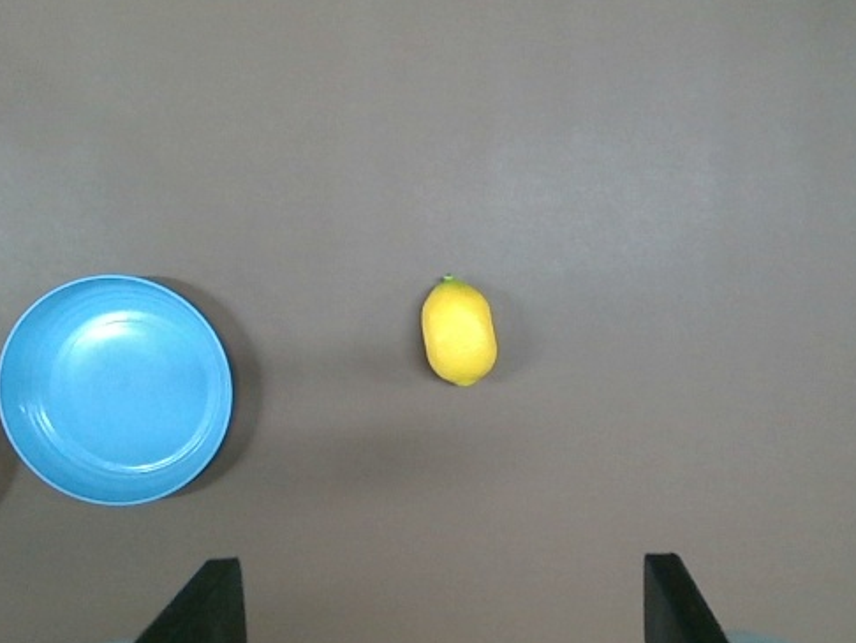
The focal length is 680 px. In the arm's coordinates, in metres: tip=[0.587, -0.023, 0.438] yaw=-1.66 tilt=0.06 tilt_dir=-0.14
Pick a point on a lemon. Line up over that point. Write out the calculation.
Lemon: at (460, 340)
Where the gripper would land: (470, 365)
Offset right in the image ≈ -0.007 m
Offset up in the image ≈ 0.019 m
Image right, in the arm's axes = (cos(yaw), sin(yaw)) = (cos(-1.66), sin(-1.66)) = (-0.089, -0.996)
Image up, in the arm's axes = (-sin(yaw), cos(yaw)) = (0.996, -0.089)
Move = offset right × image right + offset up × image up = -0.007 × (-0.089, -0.996) + 0.019 × (0.996, -0.089) = (0.020, 0.005) m
Target = tip + move = (0.587, -0.023) + (0.020, 0.005) = (0.607, -0.018) m
Length of the move = √(0.020² + 0.005²) = 0.021 m
Lined up before moving (within 0.02 m)? 0.021 ≥ 0.02, so no
